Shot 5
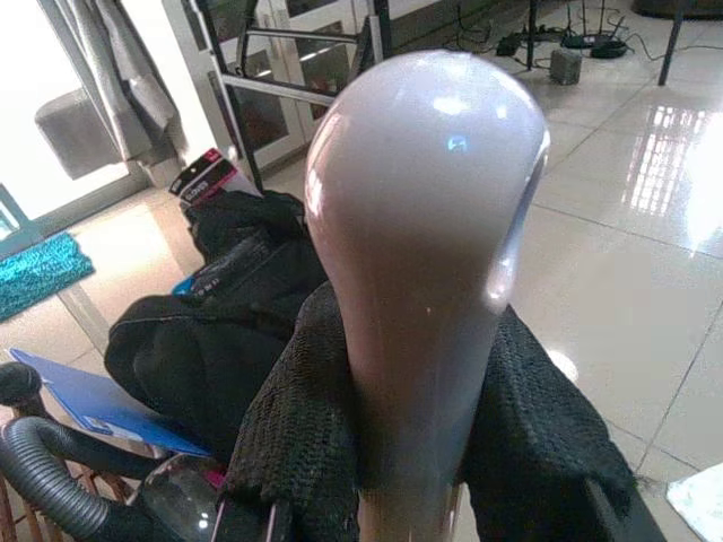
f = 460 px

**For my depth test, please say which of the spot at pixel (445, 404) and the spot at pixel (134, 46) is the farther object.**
spot at pixel (134, 46)

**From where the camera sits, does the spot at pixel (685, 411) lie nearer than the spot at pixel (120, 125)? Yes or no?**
yes

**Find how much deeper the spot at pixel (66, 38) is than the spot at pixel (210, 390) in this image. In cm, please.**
87.5

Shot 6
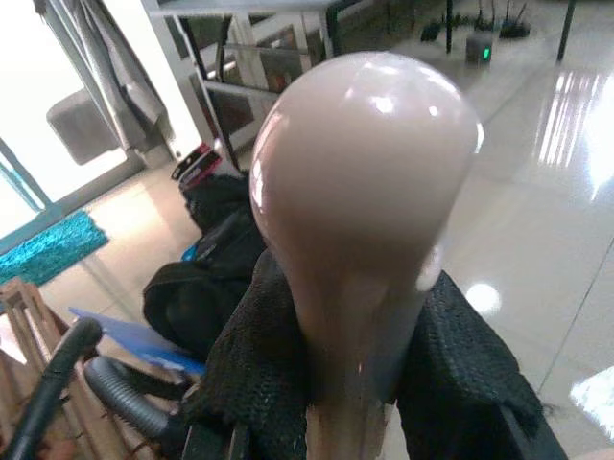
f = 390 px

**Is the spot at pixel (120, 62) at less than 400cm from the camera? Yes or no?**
yes

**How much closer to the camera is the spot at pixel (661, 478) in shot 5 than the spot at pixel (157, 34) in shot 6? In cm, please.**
58.5

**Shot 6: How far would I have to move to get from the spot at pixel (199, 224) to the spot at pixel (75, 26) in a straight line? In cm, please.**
97.5

